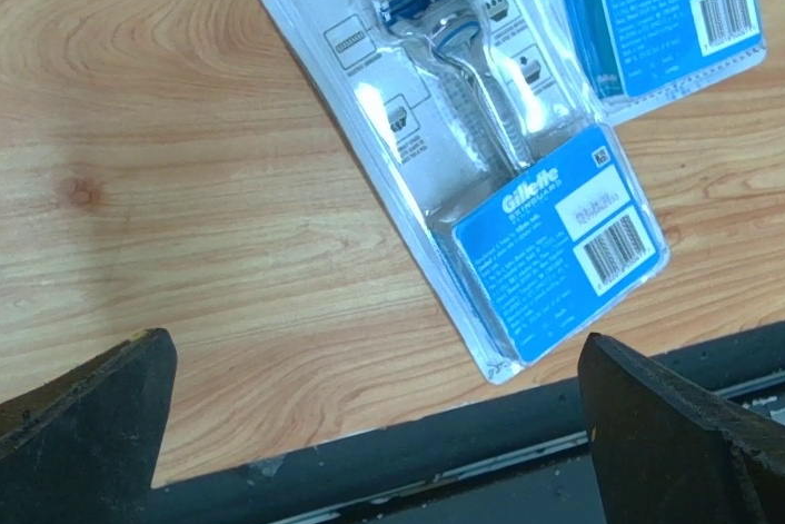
Q1. After rotating the image 180 degrees, does the barcode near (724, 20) appear to the left of the pack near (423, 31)?
A1. Yes

Q2. Put a dot at the midpoint of the barcode and the pack: is the pack to the dot's left or right?
A2. Left

